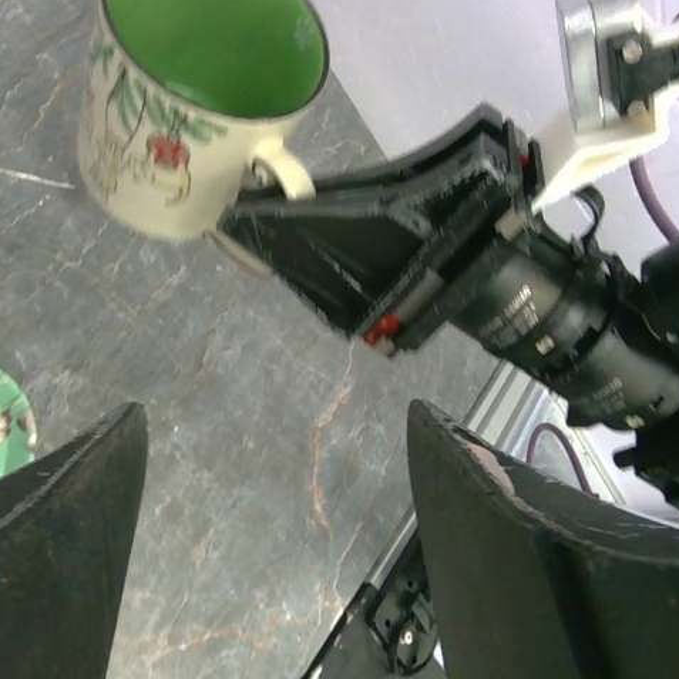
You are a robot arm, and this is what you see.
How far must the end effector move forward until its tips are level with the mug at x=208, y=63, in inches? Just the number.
9.1
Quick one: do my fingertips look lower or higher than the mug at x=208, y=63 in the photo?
lower
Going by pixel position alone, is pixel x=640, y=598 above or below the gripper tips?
below
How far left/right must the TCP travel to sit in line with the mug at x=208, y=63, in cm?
3.5 to the left
